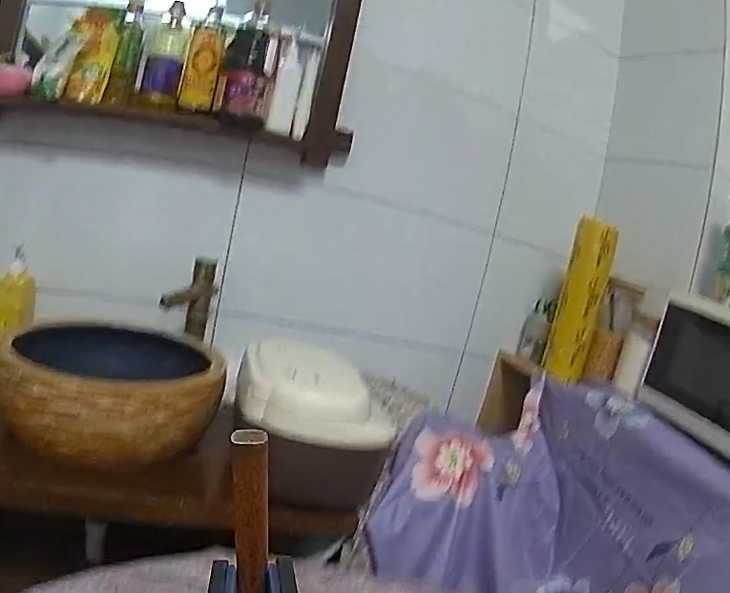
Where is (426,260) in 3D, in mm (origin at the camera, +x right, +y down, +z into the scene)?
(139, -84, 1325)

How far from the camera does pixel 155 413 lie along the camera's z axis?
0.76 metres

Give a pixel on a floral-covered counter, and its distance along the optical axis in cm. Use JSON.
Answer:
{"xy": [661, 550], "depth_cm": 82.2}

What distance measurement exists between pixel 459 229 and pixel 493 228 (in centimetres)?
9.4

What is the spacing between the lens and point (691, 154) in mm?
1179

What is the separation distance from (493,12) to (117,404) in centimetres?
119.3

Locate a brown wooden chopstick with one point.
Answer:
(248,511)

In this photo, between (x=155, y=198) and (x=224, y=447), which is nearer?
(x=224, y=447)

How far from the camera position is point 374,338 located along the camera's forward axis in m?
1.32

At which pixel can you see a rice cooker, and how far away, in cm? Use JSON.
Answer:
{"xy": [312, 397], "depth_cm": 76.4}

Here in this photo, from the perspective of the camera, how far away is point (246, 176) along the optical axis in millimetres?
1156

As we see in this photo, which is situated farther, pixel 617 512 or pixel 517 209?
pixel 517 209

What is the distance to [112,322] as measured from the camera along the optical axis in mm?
1028

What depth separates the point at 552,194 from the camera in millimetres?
1414

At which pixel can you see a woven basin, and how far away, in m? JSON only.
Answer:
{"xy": [109, 397], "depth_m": 0.712}

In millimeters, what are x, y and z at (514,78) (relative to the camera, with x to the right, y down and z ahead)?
(373, -534, 1323)

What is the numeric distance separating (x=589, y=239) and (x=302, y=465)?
0.82 metres

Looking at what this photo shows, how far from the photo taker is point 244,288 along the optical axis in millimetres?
1196

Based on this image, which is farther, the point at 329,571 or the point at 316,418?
the point at 316,418

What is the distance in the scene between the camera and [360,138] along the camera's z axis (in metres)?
1.23

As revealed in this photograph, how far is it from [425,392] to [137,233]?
2.453 feet
